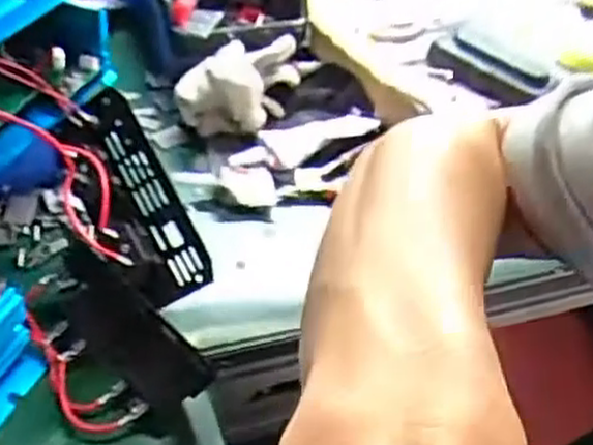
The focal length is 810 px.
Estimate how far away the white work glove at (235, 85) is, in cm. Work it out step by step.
Opposite edges: (182, 119), (296, 41)
Real size: about 10.7 cm
Apparent size = sqrt((296 - 182)^2 + (119 - 41)^2) = 138 px
Distance = focal length * real size / apparent size = 810 * 10.7 / 138 = 62.8 cm
